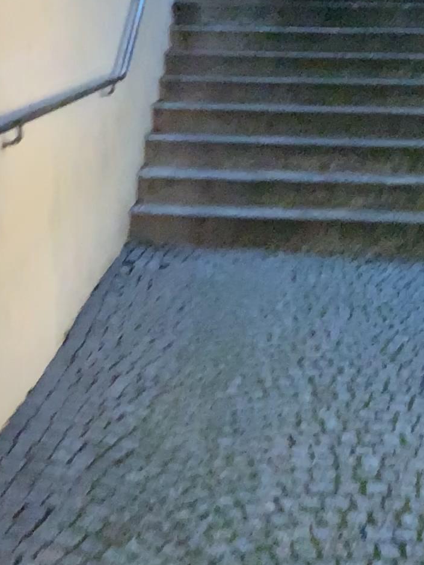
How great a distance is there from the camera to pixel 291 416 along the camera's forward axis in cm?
282

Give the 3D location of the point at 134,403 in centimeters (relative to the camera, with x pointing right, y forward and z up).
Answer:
(-23, 287, -36)

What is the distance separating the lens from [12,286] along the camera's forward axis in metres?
2.67

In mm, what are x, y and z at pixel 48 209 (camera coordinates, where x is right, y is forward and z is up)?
(-512, 3029, 230)

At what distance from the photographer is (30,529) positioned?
218 centimetres

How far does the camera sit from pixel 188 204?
15.9ft

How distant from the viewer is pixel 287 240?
182 inches

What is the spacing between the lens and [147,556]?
2.09m

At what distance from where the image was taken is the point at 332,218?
188 inches

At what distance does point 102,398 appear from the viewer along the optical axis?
2.88m

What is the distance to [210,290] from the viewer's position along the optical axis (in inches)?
156

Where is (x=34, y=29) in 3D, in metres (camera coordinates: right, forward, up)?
(-0.50, 2.75, 0.72)
